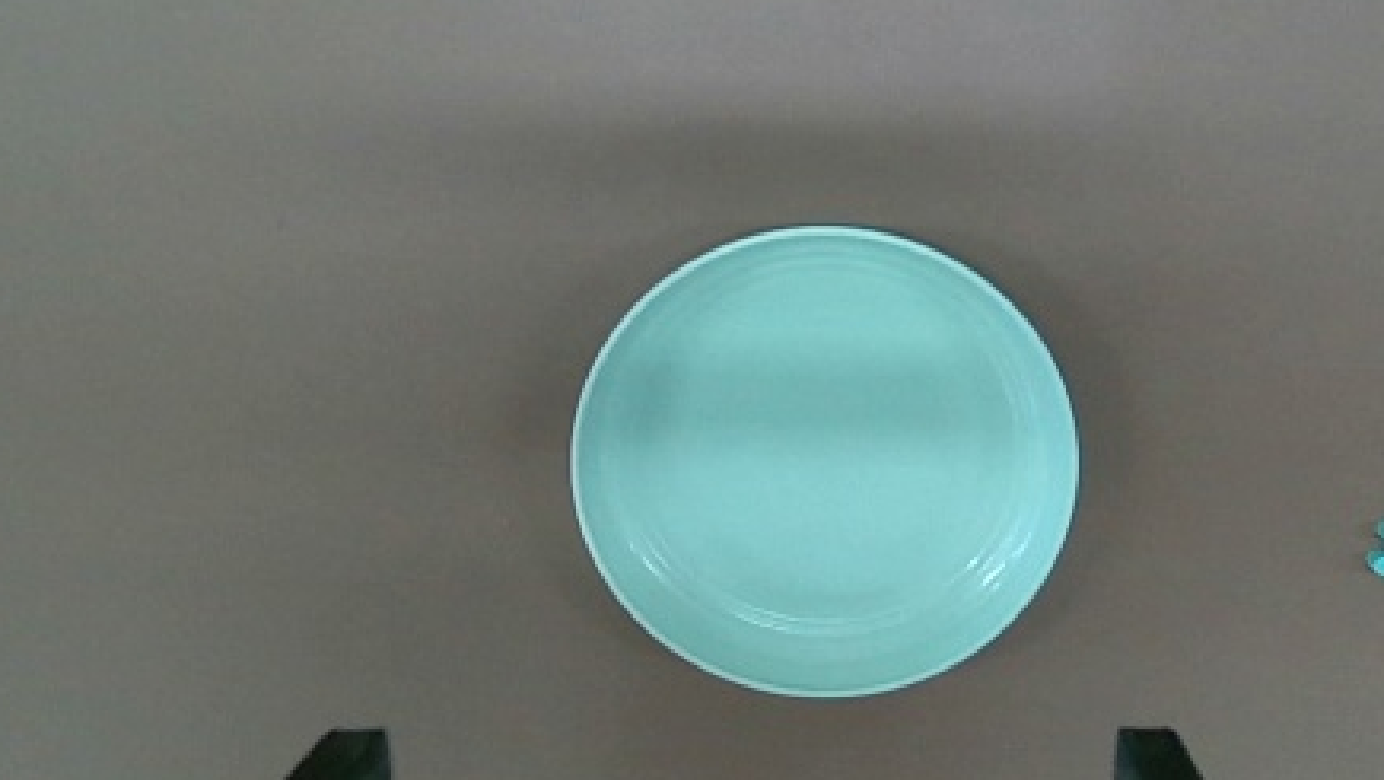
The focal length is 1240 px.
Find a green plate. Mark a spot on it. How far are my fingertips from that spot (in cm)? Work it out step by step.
Where the fingertips would meet: at (756, 757), depth: about 16.4 cm
Green plate: at (828, 437), depth: about 49.6 cm
Ahead = object depth - fingertip depth = 49.6 - 16.4 = 33.2 cm
Right of the fingertips: about 0.8 cm
Down from the fingertips: about -0.3 cm
Total distance = sqrt(ahead^2 + right^2 + down^2) = sqrt(33.2^2 + 0.8^2 + (-0.3)^2) = 33.2 cm
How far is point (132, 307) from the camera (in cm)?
48.7
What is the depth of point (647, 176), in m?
0.48
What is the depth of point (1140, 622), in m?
0.53
